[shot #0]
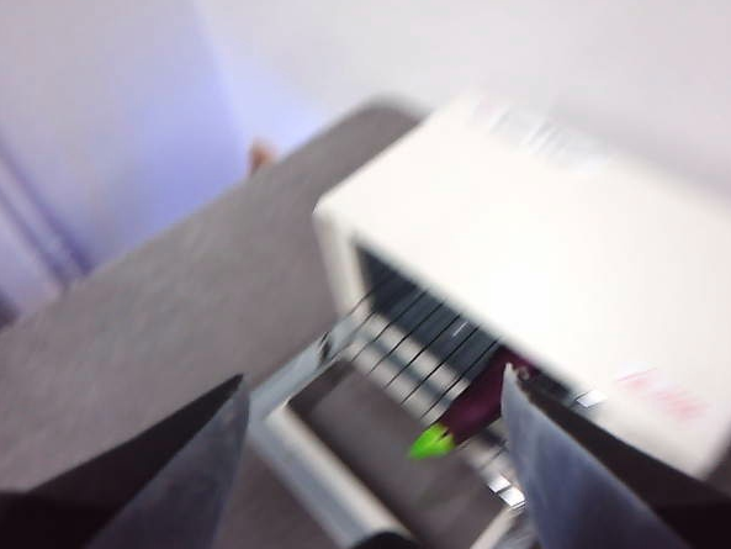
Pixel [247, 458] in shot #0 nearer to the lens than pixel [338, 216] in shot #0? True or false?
false
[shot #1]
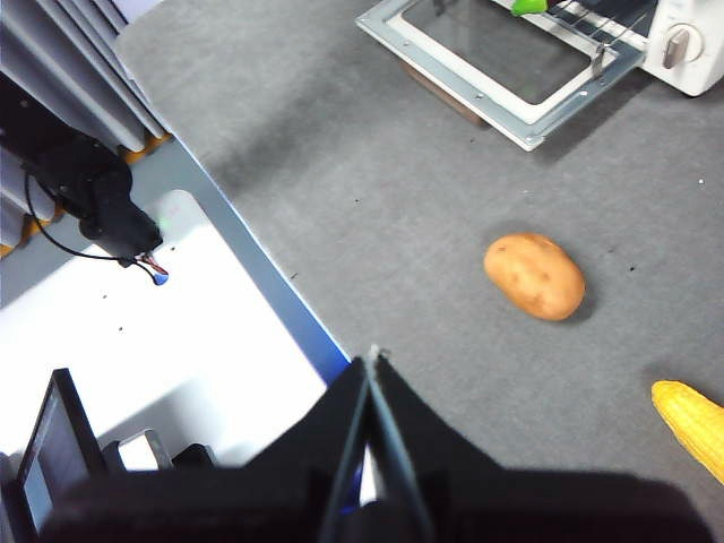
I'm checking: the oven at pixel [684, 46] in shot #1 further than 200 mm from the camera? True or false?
true
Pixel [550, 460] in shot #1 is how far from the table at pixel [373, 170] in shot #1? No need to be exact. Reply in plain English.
About 344 mm, straight-line.
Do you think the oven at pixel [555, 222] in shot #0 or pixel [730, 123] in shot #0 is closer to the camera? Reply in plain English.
Should be the oven at pixel [555, 222] in shot #0.
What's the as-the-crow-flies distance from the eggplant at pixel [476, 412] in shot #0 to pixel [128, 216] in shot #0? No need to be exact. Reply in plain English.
Around 1216 mm, point to point.
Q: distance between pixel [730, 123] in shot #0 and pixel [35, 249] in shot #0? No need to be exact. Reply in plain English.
That's roughly 1369 mm.
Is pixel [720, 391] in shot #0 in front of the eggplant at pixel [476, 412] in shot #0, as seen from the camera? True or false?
true
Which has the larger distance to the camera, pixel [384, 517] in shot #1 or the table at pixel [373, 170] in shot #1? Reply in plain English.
Probably the table at pixel [373, 170] in shot #1.
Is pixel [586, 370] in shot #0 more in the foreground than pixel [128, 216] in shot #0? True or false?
true
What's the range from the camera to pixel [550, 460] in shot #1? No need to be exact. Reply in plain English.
Somewhere near 415 mm.
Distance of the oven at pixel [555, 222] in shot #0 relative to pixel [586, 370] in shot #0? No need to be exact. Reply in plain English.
They're about 134 mm apart.
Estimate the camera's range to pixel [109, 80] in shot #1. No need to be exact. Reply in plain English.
Its depth is about 1526 mm.
